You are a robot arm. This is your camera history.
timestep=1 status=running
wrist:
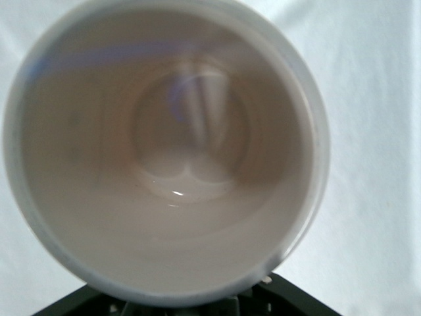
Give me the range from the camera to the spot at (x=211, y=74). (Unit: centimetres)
Estimated at 14.4 centimeters.
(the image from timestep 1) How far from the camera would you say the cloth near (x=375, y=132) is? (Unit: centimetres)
27.2 centimeters or so.
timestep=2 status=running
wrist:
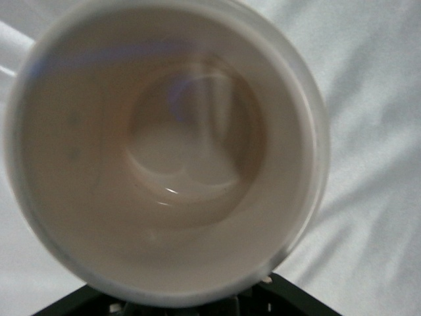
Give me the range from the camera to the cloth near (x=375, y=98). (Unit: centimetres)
The cloth near (x=375, y=98) sits about 16.7 centimeters away.
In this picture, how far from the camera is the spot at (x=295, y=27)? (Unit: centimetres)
Estimated at 15.8 centimeters.
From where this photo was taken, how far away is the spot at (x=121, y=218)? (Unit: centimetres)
10.5 centimeters or so.
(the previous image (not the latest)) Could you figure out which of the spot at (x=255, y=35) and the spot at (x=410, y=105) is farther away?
The spot at (x=410, y=105) sits farther back.
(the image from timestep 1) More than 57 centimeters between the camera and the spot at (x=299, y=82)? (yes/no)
no
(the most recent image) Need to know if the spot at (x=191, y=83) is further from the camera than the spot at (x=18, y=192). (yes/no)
yes
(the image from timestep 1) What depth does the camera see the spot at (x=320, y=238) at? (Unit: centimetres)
Maybe 28.6 centimeters.
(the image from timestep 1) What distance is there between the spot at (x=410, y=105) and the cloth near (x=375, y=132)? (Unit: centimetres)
approx 4.6 centimeters
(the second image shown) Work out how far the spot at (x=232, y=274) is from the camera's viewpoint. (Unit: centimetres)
8.0 centimeters.
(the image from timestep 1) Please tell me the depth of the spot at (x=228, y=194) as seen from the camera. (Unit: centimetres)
That's 14.7 centimeters.
